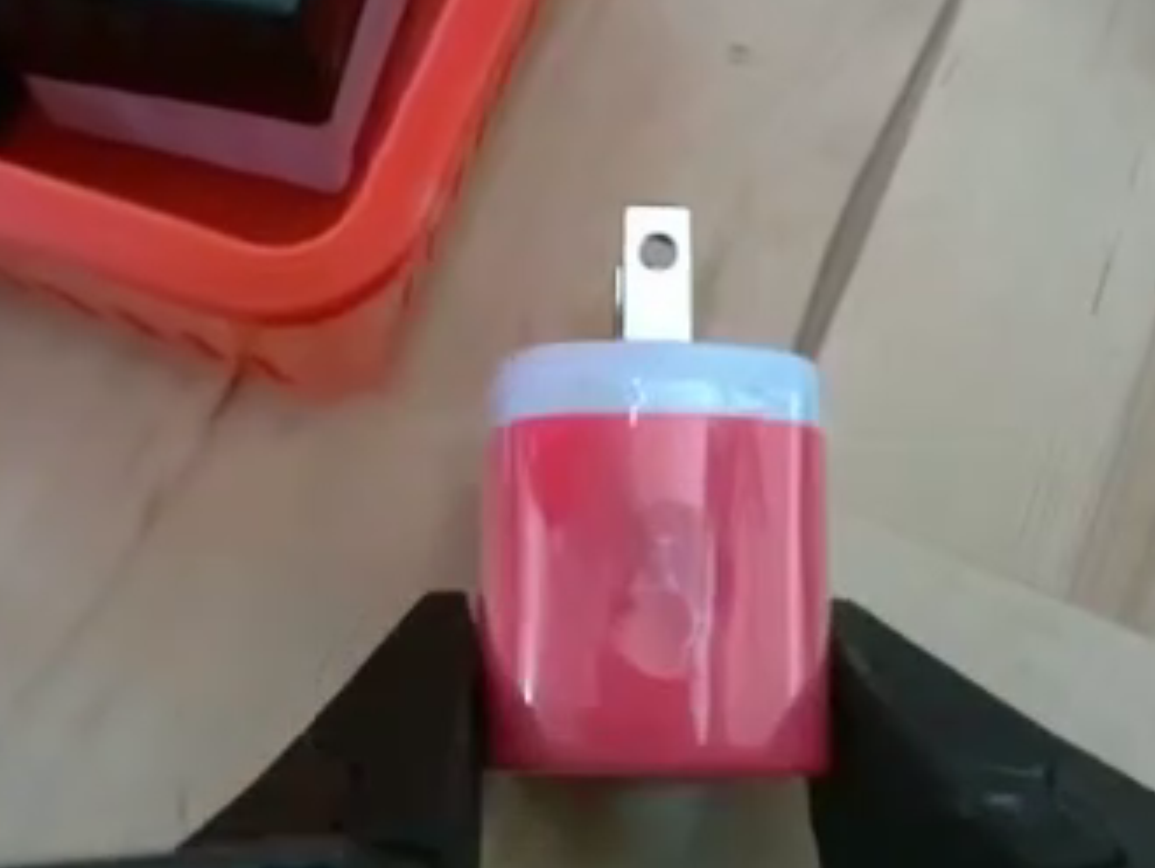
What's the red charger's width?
28mm
